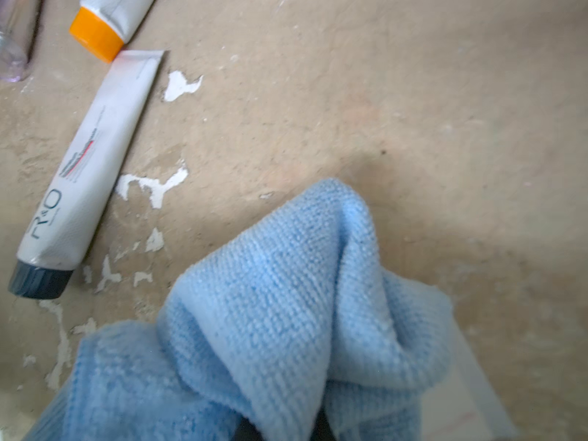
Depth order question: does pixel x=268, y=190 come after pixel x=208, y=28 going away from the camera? nope
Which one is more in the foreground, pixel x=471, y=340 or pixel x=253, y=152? pixel x=471, y=340
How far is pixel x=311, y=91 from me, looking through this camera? approx. 13.2 cm
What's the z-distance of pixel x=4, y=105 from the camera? approx. 23.4 cm
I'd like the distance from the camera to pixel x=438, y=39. approx. 11.7 cm
